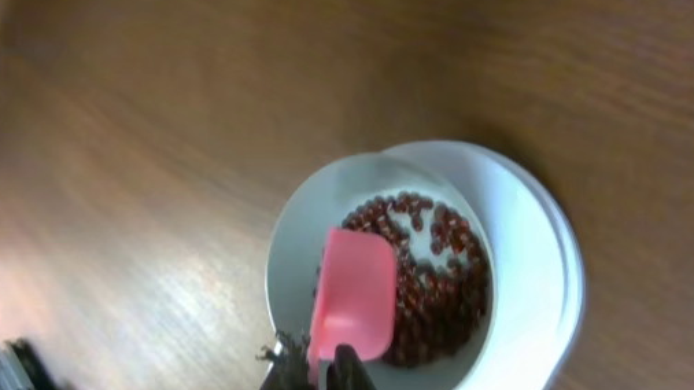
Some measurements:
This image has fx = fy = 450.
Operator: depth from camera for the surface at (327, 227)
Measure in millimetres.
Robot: 250 mm
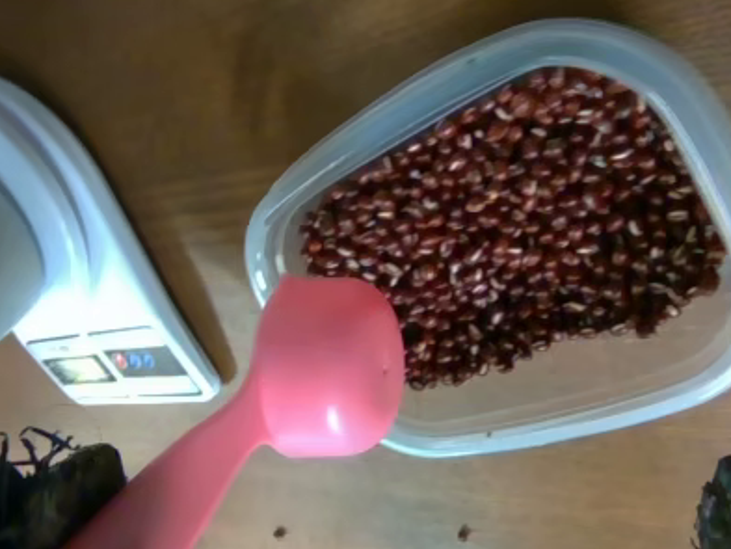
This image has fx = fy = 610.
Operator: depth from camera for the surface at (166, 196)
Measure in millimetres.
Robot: 336 mm
